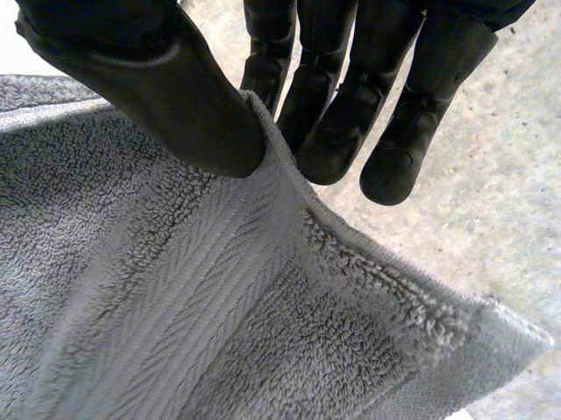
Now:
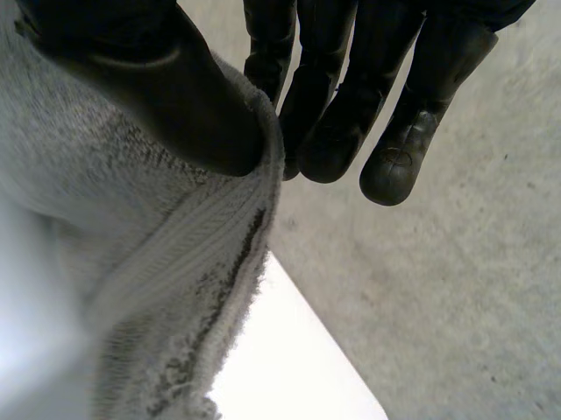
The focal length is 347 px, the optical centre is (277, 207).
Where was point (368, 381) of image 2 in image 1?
out of view
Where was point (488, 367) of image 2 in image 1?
out of view
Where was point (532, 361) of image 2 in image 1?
out of view
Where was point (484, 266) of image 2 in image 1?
out of view
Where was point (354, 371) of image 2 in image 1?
out of view
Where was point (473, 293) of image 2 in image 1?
out of view
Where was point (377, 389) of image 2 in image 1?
out of view
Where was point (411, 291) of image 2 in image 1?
out of view
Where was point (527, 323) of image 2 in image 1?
out of view
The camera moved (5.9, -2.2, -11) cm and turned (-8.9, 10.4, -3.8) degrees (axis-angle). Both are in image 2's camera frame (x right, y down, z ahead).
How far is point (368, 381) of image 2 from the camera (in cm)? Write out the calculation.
Same point in image 1: out of view, so can't triangulate
Depth ~ 68.9 cm
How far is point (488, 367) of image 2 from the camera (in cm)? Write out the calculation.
Same point in image 1: out of view, so can't triangulate
Depth ~ 59.5 cm
